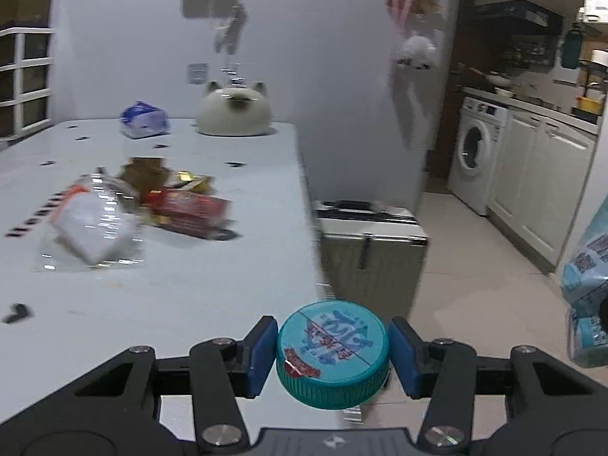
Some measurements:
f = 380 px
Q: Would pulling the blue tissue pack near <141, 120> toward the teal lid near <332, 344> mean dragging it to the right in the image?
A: Yes
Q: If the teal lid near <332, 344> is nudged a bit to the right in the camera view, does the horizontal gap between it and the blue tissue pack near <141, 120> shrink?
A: No
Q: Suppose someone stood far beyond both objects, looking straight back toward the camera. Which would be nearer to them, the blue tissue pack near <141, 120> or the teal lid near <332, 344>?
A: The blue tissue pack
